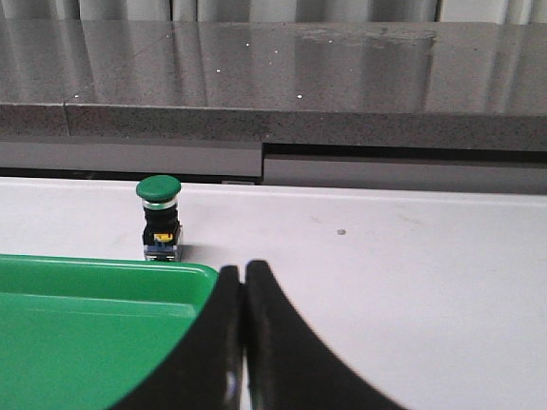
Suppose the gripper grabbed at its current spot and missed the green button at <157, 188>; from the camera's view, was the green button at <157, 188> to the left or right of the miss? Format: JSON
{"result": "left"}

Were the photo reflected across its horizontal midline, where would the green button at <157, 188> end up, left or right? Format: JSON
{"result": "left"}

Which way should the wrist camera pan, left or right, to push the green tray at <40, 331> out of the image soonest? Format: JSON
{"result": "right"}

